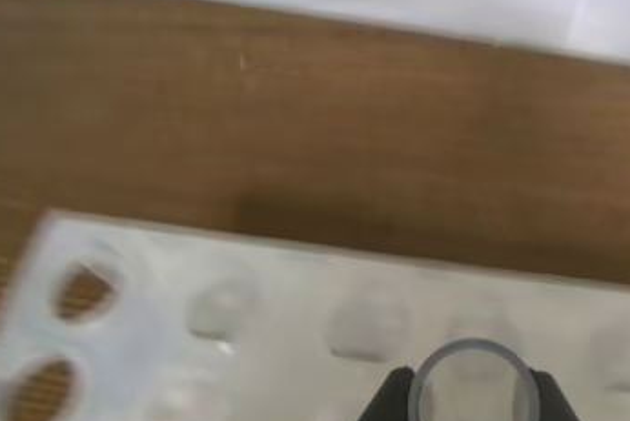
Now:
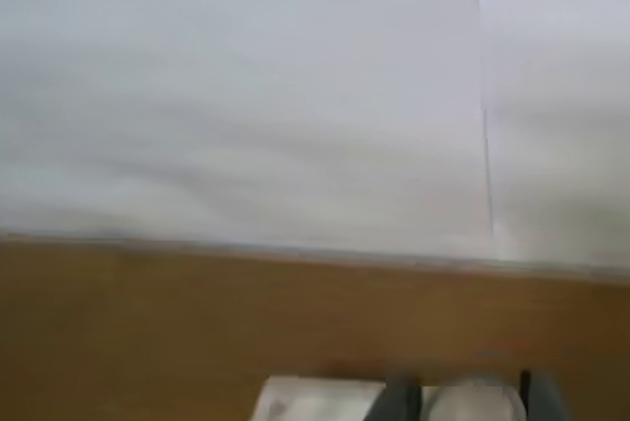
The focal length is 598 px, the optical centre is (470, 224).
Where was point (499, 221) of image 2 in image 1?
out of view
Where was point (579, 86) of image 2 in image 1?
out of view
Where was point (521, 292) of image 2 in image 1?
[609, 98]
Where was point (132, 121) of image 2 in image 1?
out of view
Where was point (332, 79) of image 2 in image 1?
out of view
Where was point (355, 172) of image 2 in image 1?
out of view
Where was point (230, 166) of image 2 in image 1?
out of view
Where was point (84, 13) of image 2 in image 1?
out of view
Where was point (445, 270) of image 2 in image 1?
[474, 49]
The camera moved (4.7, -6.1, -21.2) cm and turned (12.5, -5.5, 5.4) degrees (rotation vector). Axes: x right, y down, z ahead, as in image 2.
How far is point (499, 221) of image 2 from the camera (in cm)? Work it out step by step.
Same point in image 1: out of view, so can't triangulate
Depth: about 46.8 cm
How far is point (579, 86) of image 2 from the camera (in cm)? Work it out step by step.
Same point in image 1: out of view, so can't triangulate
Depth: about 36.2 cm
